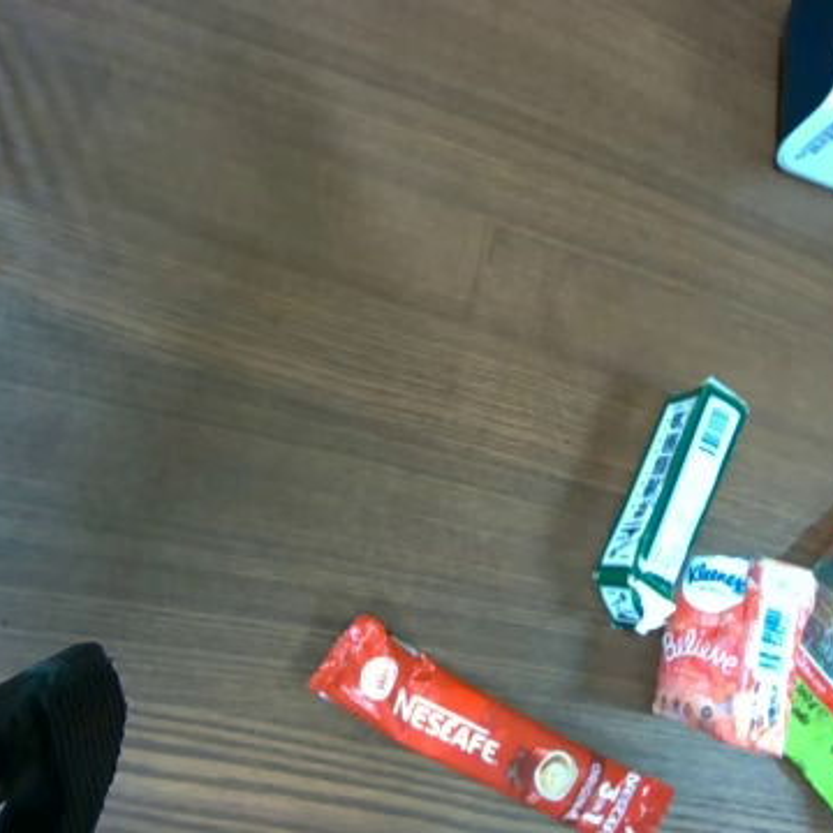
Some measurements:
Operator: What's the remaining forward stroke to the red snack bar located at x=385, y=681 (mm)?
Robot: Roughly 134 mm ahead of the tips.
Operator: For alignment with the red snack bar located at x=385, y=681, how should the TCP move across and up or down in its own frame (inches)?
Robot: The gripper should go 1.6 in to the left and 5.3 in down.
